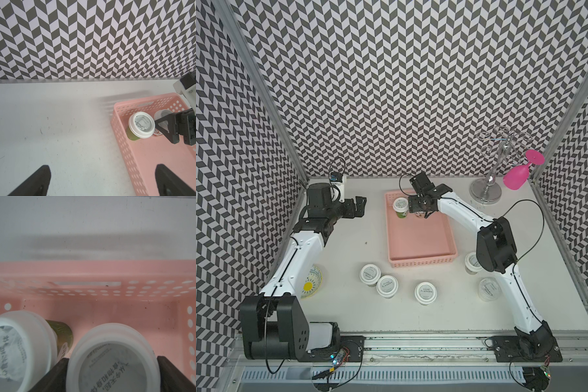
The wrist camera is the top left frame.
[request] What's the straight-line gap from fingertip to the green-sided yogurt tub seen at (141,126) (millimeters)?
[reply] 247
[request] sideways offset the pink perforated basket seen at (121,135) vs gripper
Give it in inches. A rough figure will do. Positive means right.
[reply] +3
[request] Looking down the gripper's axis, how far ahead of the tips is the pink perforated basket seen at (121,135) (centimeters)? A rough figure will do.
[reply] 17
